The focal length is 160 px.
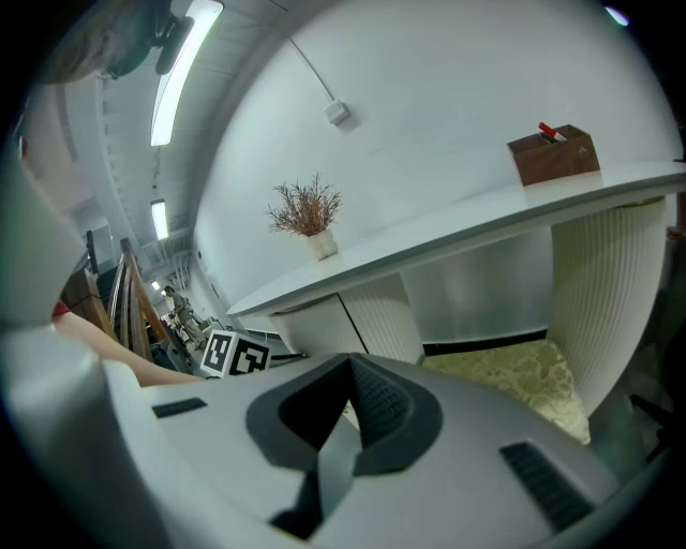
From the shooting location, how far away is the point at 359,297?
31.4cm

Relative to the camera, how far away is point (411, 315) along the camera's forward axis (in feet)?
1.447

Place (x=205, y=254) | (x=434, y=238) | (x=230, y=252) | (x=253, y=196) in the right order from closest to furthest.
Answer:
(x=434, y=238) < (x=253, y=196) < (x=230, y=252) < (x=205, y=254)

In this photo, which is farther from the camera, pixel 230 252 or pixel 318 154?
pixel 230 252

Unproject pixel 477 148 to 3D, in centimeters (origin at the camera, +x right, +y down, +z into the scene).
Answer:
(45.4, -44.2, 39.9)

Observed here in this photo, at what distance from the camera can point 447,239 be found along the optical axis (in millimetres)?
134

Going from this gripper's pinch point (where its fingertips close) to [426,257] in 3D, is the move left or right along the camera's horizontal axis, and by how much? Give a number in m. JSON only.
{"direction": "right", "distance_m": 0.082}

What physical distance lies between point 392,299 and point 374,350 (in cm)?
12.4

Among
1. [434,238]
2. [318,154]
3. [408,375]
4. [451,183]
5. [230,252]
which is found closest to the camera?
[408,375]

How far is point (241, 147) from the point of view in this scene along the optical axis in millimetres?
951

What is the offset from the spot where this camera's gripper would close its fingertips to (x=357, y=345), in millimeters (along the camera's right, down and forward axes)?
(23, 105, 224)

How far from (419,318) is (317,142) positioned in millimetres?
1049

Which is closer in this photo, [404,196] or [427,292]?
[404,196]

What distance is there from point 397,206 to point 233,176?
4.789 feet

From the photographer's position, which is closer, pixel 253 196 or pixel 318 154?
pixel 318 154

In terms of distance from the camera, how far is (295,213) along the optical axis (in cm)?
48.7

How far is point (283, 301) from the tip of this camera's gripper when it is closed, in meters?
0.138

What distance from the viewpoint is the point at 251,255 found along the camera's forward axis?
1.439 metres

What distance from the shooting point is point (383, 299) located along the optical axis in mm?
352

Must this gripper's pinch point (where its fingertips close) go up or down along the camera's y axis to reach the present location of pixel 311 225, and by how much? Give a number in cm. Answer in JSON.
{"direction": "up", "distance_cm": 20.1}

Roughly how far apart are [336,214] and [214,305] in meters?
4.758

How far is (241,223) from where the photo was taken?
52.10 inches

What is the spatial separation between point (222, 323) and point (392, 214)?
5644 millimetres

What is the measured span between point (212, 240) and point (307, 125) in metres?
2.230

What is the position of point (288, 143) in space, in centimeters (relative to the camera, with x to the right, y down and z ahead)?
(-35.3, -74.6, 75.3)

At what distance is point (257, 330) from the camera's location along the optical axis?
2305 millimetres

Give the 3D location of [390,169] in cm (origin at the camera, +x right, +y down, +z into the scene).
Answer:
(16.7, -42.2, 59.1)
